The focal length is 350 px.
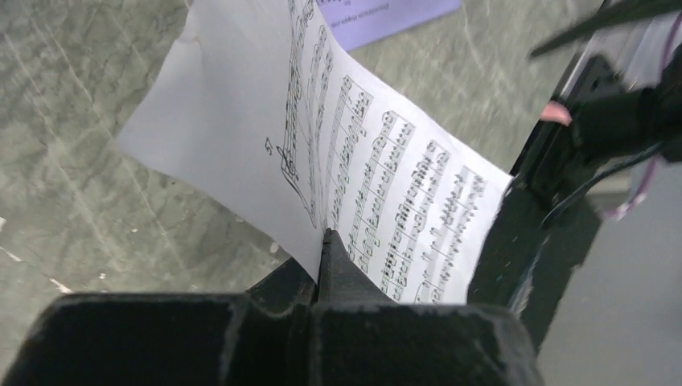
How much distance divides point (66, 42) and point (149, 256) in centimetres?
12.7

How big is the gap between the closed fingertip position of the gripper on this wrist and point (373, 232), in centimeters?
11.4

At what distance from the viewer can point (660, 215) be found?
0.416 m

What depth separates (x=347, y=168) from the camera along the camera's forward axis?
252 mm

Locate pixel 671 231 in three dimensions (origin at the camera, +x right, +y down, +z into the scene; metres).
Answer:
(0.408, 0.044, 0.424)

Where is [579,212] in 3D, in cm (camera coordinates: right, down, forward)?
(24.4, 1.8, 35.1)

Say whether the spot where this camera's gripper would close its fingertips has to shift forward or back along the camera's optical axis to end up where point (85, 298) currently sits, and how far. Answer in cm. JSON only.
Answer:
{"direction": "back", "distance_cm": 11.5}

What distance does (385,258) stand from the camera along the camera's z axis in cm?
26.1

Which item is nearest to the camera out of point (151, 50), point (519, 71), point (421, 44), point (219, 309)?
point (219, 309)

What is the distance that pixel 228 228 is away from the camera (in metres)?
0.218

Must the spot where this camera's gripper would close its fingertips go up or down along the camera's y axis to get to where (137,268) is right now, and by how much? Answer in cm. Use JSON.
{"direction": "down", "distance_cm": 2.4}

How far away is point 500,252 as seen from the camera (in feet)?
1.010

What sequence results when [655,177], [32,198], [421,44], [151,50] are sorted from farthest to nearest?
[655,177] > [421,44] > [151,50] > [32,198]

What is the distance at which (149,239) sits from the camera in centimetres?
19.9

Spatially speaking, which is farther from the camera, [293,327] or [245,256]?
[245,256]

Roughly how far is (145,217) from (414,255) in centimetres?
18.9

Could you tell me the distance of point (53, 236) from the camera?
181mm

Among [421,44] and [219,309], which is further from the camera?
[421,44]

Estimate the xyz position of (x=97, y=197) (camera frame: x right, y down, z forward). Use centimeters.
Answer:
(-13.4, 0.1, 19.0)

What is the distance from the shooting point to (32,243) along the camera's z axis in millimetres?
178

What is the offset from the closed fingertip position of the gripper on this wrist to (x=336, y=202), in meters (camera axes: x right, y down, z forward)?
(0.004, -0.012, 0.098)

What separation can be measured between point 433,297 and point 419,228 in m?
0.055

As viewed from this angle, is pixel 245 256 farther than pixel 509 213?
No

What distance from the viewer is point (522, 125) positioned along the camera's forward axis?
333mm

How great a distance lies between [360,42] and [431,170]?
0.377 ft

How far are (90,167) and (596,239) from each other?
447 millimetres
